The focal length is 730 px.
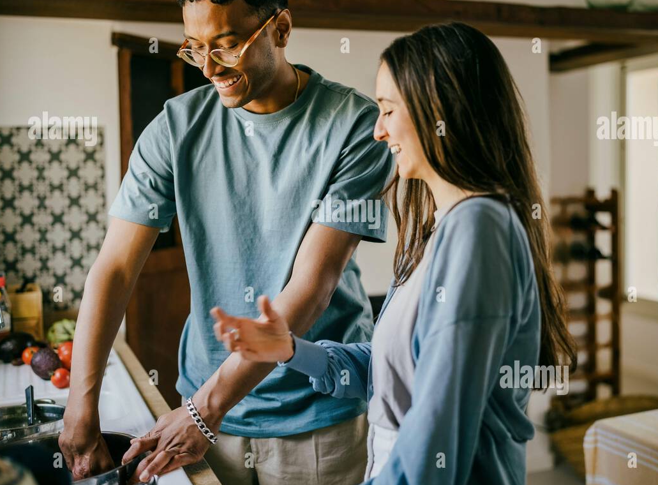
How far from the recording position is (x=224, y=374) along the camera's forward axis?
3.63 feet

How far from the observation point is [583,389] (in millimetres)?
3686

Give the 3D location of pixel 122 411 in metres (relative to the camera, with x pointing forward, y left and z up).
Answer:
(1.47, 0.41, -0.34)

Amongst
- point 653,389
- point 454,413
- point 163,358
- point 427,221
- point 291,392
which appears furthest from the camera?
point 653,389

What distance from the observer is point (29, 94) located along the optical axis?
1.97 m

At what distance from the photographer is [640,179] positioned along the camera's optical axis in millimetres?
3582

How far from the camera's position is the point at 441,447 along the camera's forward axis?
785mm

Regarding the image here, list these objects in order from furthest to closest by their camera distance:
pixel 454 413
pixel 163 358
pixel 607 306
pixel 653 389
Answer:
pixel 607 306 → pixel 653 389 → pixel 163 358 → pixel 454 413

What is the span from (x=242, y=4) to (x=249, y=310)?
19.8 inches

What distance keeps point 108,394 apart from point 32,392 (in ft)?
1.22

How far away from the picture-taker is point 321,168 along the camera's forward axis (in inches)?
48.2

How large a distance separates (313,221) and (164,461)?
17.2 inches

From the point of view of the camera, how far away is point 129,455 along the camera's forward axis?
108 cm

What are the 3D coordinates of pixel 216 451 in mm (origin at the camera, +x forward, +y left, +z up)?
(1355, 209, -387)

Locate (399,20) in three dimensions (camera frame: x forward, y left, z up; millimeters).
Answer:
(1995, -194, 607)

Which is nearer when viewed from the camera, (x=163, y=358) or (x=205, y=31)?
(x=205, y=31)

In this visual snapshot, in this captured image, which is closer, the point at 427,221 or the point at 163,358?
the point at 427,221

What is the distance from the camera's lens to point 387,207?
3.93ft

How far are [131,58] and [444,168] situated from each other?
1335 mm

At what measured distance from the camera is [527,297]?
2.70 feet

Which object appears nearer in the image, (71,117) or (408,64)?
(408,64)

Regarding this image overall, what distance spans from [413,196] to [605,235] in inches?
123

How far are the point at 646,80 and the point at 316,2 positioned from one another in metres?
2.38
